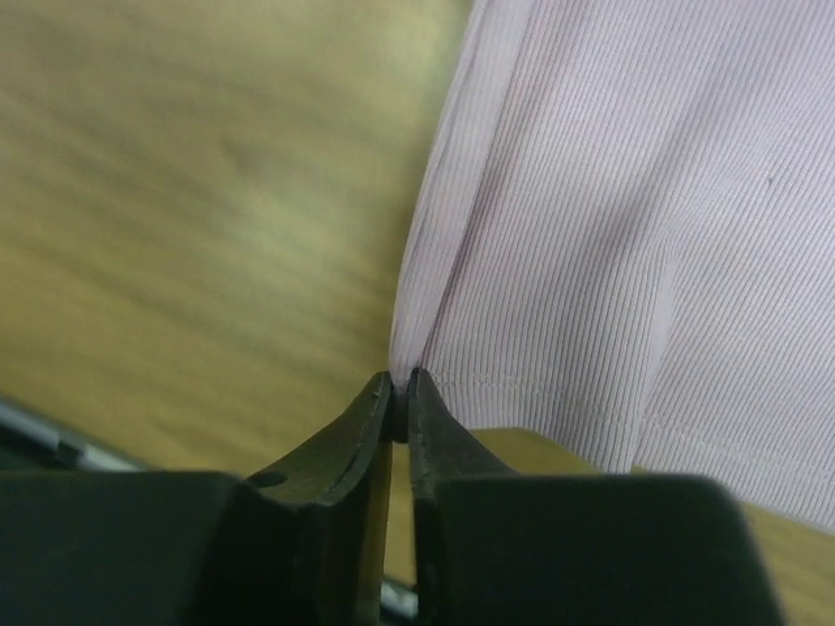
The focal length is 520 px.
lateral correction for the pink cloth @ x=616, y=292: Right: 5.9 centimetres.
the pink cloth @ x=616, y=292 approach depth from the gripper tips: 1.5 centimetres.
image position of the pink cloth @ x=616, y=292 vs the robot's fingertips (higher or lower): Higher.
